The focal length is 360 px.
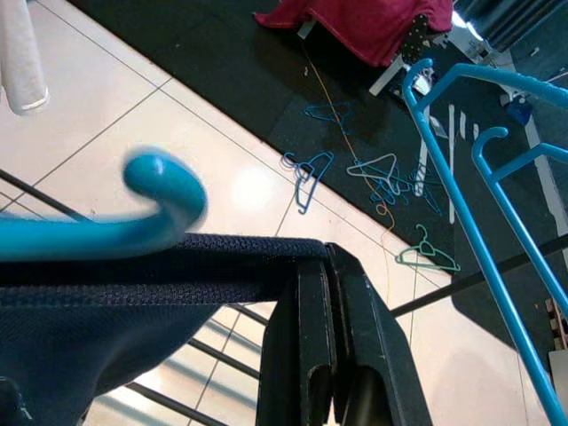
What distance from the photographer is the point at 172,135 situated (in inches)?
38.58

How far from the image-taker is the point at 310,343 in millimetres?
67

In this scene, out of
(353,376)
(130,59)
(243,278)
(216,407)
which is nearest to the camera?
(353,376)

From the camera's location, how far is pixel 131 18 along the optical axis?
1.09 m

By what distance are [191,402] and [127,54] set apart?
0.93 m

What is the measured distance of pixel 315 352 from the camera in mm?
65

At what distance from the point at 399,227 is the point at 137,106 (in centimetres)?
92.1

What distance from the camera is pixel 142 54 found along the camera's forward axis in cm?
104.9

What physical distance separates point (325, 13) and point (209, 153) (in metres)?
0.71

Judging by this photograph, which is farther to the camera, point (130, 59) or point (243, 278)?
point (130, 59)

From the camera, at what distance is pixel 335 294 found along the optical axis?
81 mm

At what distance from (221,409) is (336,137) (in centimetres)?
95.1

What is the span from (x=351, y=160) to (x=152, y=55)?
0.73m

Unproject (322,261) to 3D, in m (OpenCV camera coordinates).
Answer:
(0.010, 0.014, 0.092)

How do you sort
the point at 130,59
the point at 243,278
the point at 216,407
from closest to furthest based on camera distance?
the point at 243,278
the point at 216,407
the point at 130,59

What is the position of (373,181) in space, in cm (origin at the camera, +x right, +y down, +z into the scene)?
(31.8, -9.6, 129.9)

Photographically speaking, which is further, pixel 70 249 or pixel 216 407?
pixel 216 407

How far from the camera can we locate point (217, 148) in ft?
3.40

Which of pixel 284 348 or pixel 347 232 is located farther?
pixel 347 232

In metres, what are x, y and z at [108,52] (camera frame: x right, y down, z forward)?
(-0.494, -0.433, 0.993)

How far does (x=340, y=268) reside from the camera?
0.09m

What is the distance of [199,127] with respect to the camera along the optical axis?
3.404 feet

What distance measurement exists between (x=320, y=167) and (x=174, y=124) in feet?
1.59
